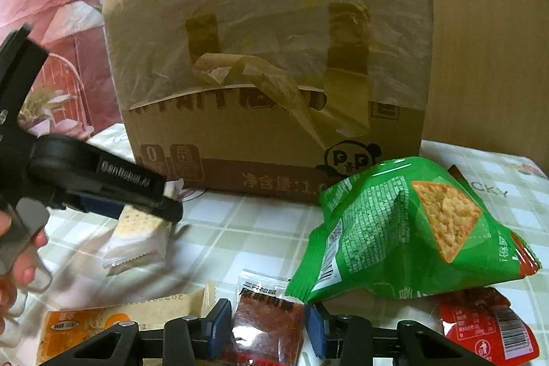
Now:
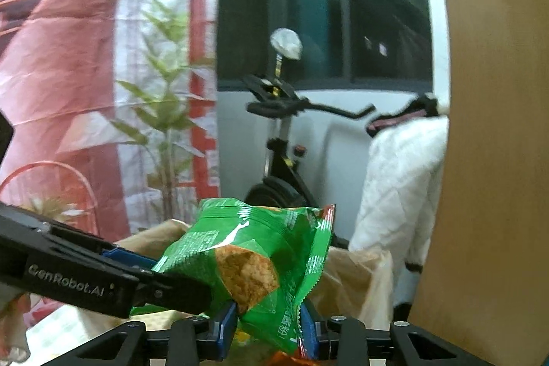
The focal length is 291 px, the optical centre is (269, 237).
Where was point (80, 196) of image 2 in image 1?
[66, 81]
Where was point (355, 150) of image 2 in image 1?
hidden
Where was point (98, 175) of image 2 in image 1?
[84, 58]
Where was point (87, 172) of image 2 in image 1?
[72, 56]
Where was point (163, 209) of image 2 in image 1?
hidden
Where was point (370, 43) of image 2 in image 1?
out of view
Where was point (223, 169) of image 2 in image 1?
hidden
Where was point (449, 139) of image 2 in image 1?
out of view
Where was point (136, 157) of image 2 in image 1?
hidden
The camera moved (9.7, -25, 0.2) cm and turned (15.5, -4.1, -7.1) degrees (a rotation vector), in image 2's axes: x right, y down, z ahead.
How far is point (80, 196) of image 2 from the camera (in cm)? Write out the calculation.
Same point in image 1: (66, 81)
Lens distortion: too large to triangulate
Depth by eye ≈ 85.7 cm
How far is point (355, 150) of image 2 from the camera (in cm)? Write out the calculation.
Same point in image 1: hidden, so can't triangulate
Depth by eye ≈ 125.4 cm
